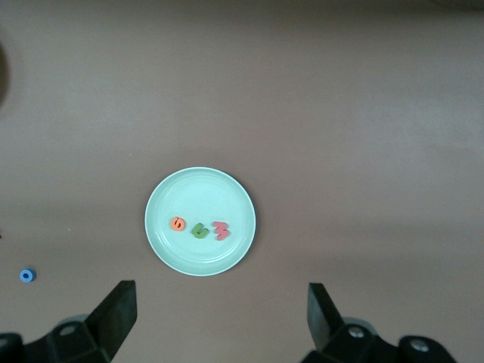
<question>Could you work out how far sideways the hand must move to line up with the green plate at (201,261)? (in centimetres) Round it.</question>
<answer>left: 6</answer>
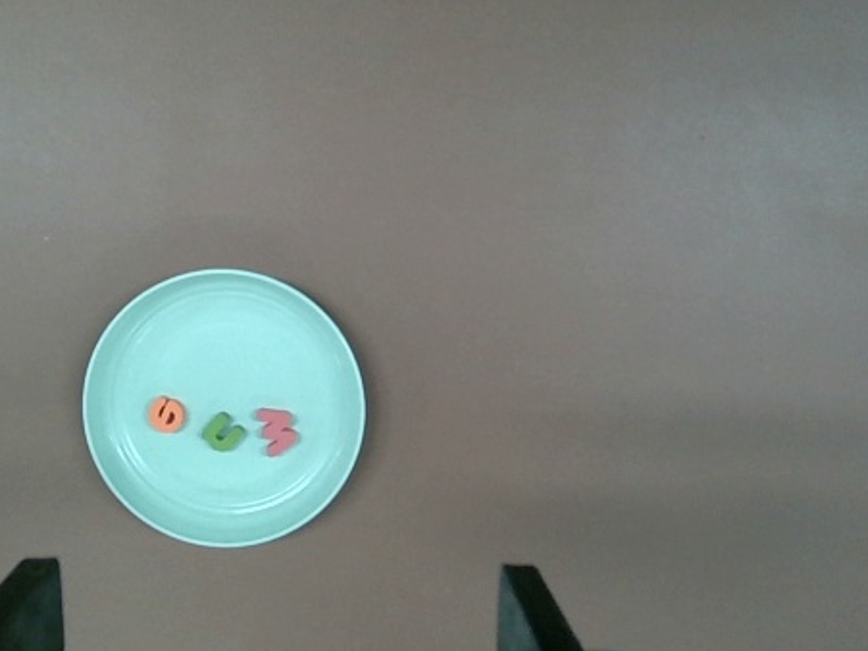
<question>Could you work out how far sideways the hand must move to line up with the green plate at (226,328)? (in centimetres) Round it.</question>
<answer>left: 6</answer>
